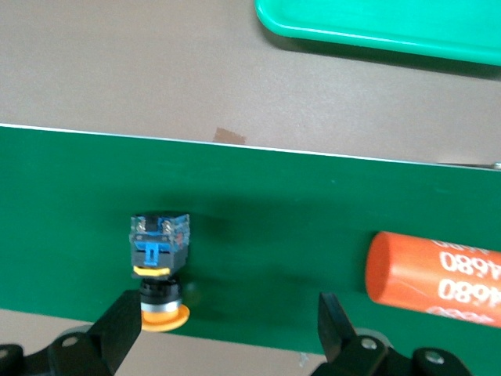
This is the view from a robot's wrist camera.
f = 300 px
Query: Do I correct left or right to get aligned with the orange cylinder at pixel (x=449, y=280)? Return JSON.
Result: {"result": "right"}
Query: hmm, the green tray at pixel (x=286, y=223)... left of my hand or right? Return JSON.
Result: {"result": "right"}
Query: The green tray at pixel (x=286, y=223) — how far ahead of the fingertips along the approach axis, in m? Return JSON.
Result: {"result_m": 0.056}
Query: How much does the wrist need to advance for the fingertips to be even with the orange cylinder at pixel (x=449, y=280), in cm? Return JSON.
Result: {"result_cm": 0.6}
